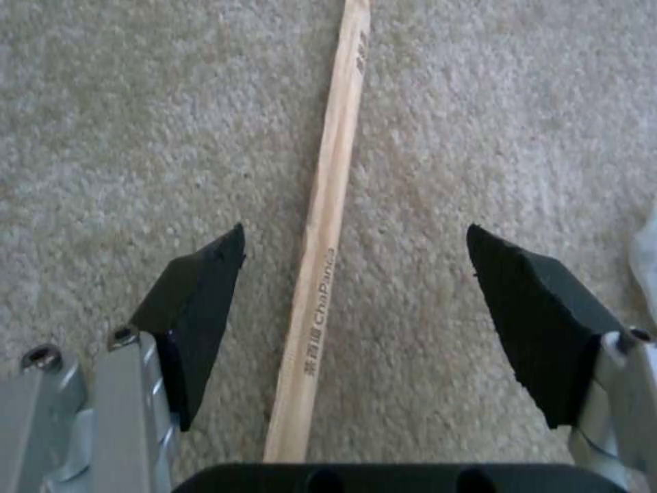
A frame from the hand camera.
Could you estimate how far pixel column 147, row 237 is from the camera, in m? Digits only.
0.136
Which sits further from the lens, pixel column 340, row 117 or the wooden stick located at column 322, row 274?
pixel column 340, row 117
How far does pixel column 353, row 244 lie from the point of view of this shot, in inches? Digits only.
6.0
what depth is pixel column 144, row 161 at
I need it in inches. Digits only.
5.7
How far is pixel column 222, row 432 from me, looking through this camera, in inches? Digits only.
4.8
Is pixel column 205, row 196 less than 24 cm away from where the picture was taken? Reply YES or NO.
YES
